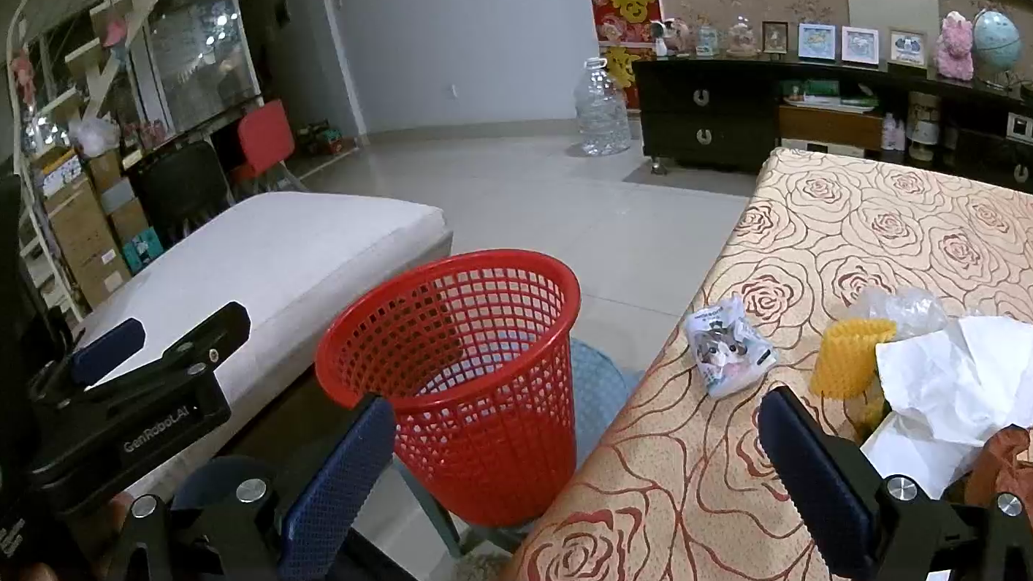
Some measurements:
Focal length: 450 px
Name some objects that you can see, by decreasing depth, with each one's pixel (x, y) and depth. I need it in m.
large clear water bottle: [600, 104]; 1.879 m
red chair: [265, 136]; 1.870 m
red plastic basket: [470, 352]; 0.442 m
clear plastic bag: [730, 354]; 0.295 m
yellow foam net: [845, 365]; 0.245 m
clear plastic bag: [915, 311]; 0.243 m

